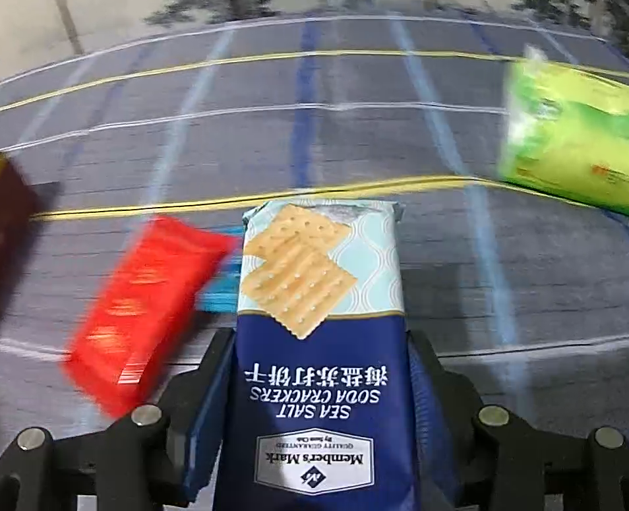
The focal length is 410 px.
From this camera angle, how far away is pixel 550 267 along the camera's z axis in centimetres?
19.8

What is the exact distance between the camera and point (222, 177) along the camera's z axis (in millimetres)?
265

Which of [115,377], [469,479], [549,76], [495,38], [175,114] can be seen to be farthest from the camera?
[495,38]

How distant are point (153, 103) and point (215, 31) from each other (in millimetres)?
177

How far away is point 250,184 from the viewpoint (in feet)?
0.845

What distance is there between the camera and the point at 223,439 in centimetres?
9.5

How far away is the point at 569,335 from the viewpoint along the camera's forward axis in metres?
0.173

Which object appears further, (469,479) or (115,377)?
(115,377)

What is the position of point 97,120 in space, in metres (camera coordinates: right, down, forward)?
(-0.211, -0.127, 0.336)

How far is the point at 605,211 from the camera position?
215 mm

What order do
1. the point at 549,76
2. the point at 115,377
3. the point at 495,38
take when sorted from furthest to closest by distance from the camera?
the point at 495,38, the point at 549,76, the point at 115,377

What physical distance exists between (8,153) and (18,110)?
0.116m

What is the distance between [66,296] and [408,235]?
0.206 meters

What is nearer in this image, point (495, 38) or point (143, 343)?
point (143, 343)

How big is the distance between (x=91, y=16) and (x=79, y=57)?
1.809ft

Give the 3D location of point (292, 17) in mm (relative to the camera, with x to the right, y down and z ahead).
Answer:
(-29, -303, 453)

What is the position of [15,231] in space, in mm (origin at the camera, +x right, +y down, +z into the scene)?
(-225, -14, 244)

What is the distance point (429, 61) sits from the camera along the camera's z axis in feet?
1.165

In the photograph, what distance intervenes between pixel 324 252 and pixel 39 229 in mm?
240

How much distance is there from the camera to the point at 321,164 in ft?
0.867

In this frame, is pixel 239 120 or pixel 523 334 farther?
pixel 239 120

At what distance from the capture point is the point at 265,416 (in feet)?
0.325

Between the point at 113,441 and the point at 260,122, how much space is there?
0.898ft
